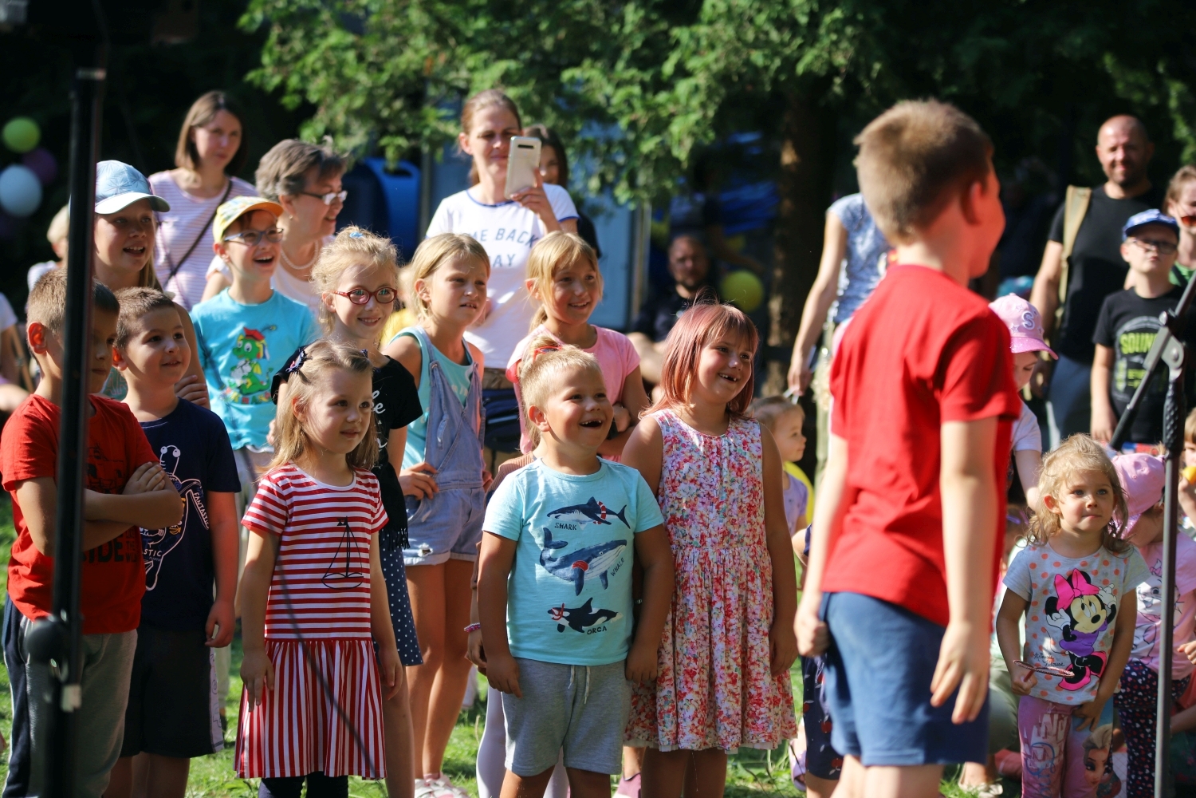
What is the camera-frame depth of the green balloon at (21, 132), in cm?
2056.2
